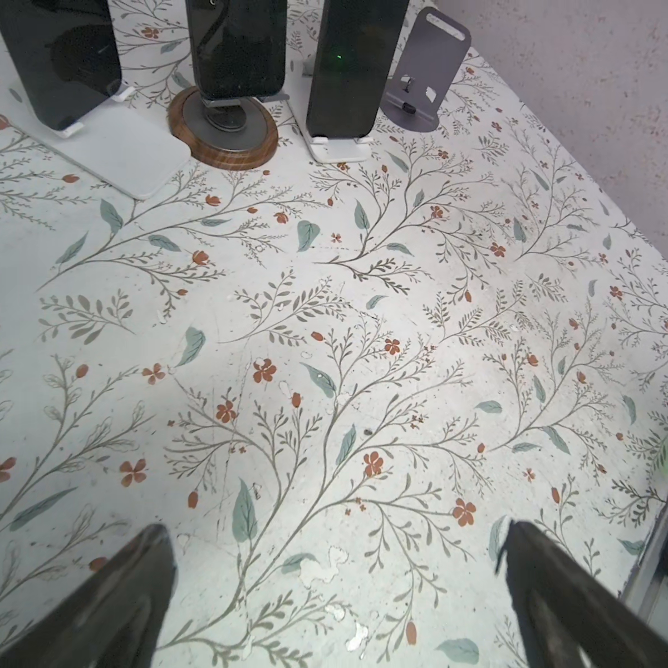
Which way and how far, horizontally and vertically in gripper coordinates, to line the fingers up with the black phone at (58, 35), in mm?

166 millimetres left, 136 millimetres up

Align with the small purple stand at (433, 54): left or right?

Right

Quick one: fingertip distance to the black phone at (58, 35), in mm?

302 millimetres

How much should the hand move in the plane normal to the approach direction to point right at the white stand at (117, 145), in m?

0.169 metres left, 0.079 metres up

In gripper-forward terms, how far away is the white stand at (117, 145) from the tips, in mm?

256 millimetres

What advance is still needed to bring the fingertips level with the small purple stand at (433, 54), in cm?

39.0 centimetres

